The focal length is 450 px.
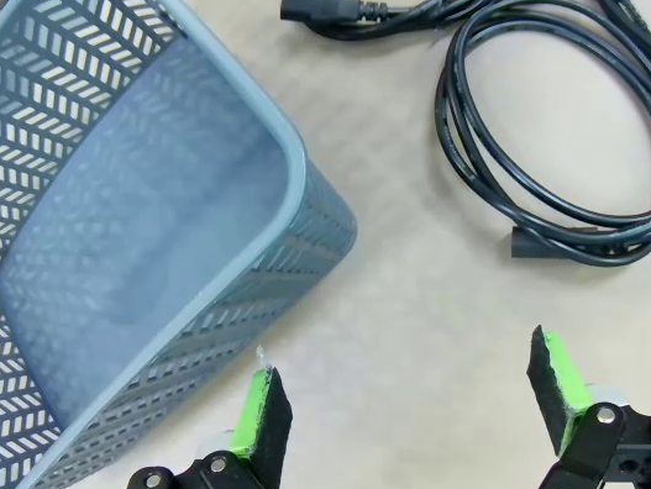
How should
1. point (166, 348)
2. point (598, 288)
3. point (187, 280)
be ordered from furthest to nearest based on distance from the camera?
point (187, 280) → point (598, 288) → point (166, 348)

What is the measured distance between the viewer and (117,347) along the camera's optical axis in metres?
0.285

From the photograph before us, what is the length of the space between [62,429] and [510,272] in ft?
1.139

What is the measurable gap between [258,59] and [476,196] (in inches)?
6.45

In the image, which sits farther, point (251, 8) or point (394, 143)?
point (251, 8)

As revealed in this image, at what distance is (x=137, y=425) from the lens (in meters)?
0.215

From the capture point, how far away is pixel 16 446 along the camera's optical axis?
249 mm

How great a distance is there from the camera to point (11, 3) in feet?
0.607

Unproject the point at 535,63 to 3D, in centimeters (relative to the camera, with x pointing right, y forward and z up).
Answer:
(12.2, 22.8, 10.6)

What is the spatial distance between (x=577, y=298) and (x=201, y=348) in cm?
18.9

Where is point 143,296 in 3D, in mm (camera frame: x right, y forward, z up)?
(-121, 281, -34)

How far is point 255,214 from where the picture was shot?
263mm

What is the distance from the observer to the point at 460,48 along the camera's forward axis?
221mm

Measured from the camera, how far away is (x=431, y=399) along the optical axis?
230 millimetres

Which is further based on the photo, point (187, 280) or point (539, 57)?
point (187, 280)

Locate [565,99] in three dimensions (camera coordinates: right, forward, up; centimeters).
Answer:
(13.6, 22.2, 8.4)

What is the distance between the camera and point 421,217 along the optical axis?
24.0 centimetres

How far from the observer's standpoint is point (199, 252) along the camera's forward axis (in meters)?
0.271

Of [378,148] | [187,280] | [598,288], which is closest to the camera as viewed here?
[598,288]

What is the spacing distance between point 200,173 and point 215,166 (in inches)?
0.45

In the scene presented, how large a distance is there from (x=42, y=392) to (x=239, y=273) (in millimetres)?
300

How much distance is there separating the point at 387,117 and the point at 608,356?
7.23 inches
